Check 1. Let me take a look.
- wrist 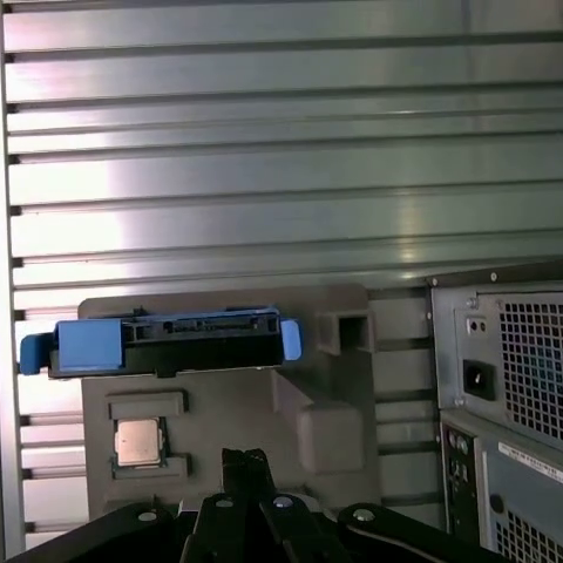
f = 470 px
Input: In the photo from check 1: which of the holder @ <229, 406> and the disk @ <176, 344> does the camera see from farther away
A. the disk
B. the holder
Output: B.
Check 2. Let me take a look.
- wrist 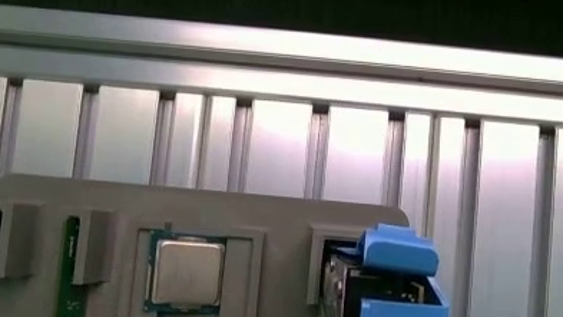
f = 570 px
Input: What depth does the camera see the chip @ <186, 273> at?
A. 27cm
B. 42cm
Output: A.
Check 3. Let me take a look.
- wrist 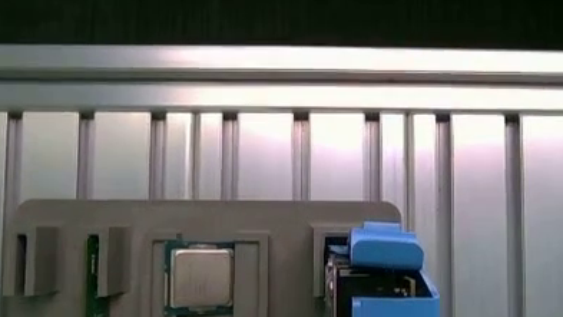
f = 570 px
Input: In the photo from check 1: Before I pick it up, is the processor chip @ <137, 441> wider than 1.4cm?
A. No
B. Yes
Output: B.
